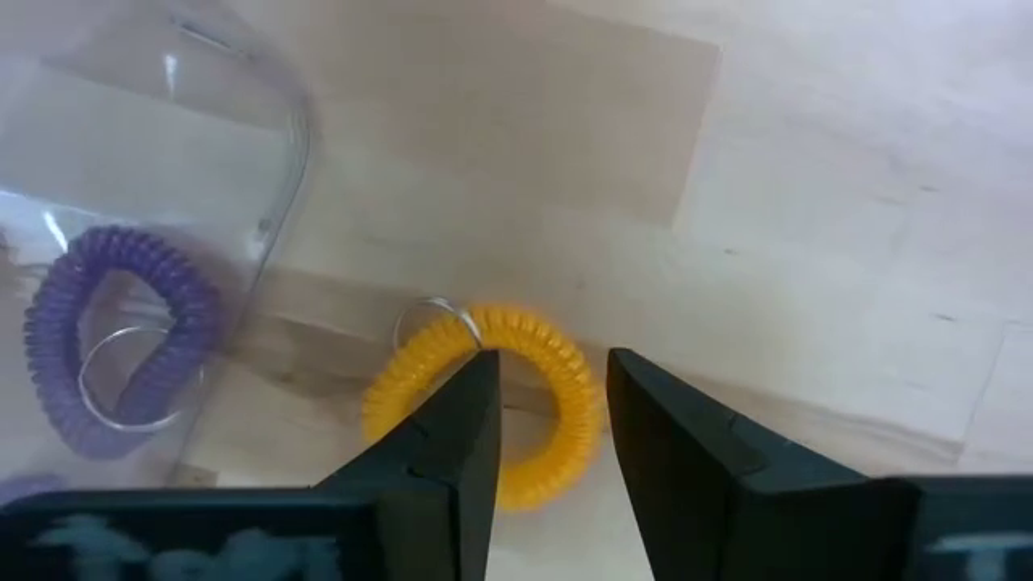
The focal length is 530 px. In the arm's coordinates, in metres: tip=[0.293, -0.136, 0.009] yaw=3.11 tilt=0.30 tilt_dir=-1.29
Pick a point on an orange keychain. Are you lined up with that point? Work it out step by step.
Orange keychain: pixel (572, 394)
Spot straight below the gripper: (564, 360)
Offset right in the image ≈ 0.002 m
Offset up in the image ≈ -0.008 m
Image right, in the arm's axes = (cos(yaw), sin(yaw)) = (cos(3.11), sin(3.11)) = (-1.000, 0.032)
Image up, in the arm's axes = (-sin(yaw), cos(yaw)) = (-0.032, -1.000)
Move = offset right × image right + offset up × image up = 0.002 × (-1.000, 0.032) + (-0.008) × (-0.032, -1.000) = (-0.002, 0.008) m
Target = tip + move = (0.293, -0.136) + (-0.002, 0.008) = (0.291, -0.128) m
Length of the move = √((-0.002)² + 0.008²) = 0.008 m
Lined up (within 0.02 m)? 0.008 < 0.02, so yes
